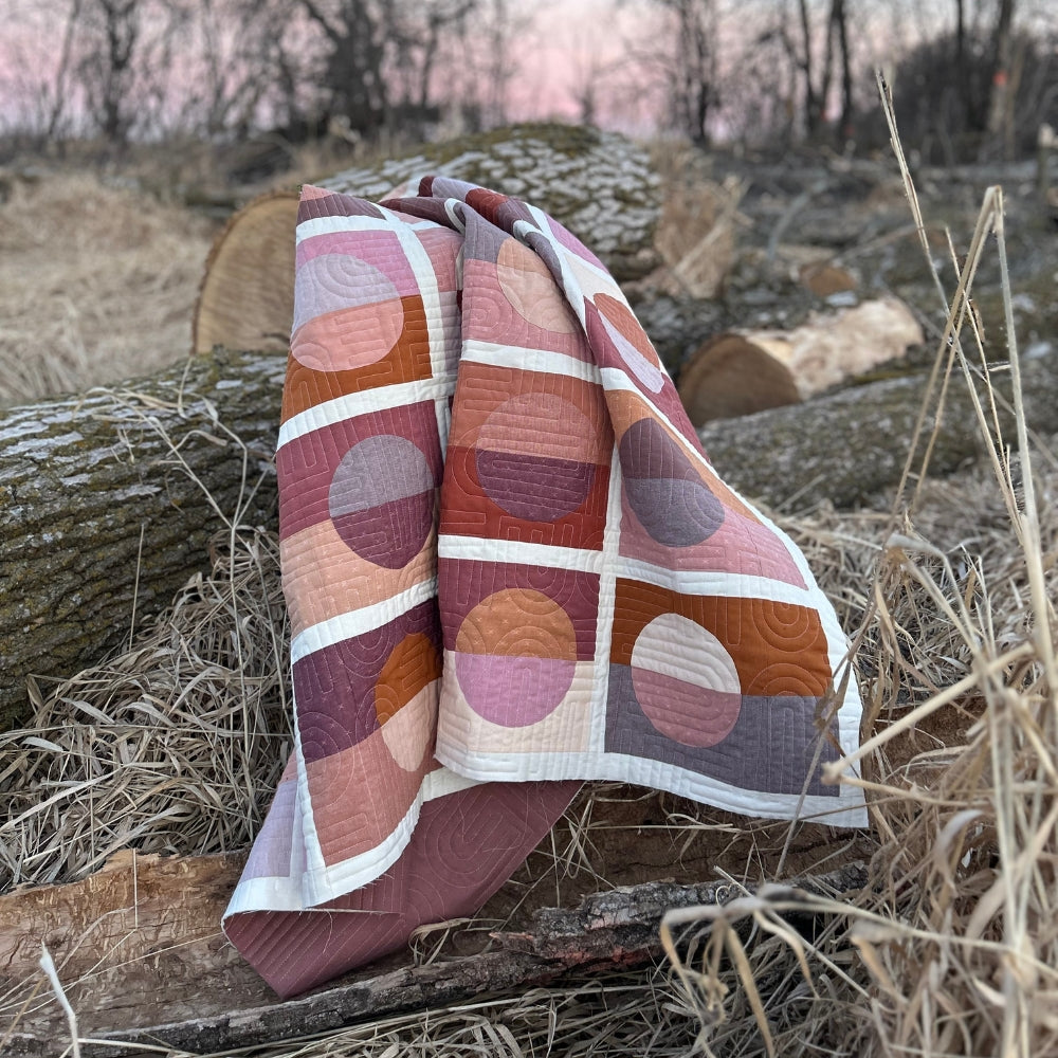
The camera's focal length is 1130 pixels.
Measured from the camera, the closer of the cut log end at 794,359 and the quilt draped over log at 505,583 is the quilt draped over log.
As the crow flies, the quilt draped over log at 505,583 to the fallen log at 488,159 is 1.21 m.
